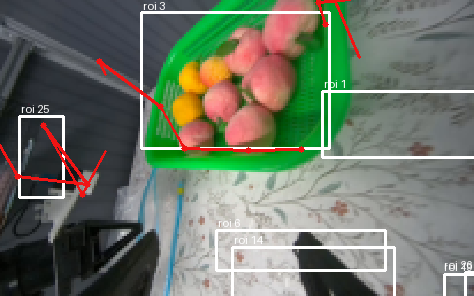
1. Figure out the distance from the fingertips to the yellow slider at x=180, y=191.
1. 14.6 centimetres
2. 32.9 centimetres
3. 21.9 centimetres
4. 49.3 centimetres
2
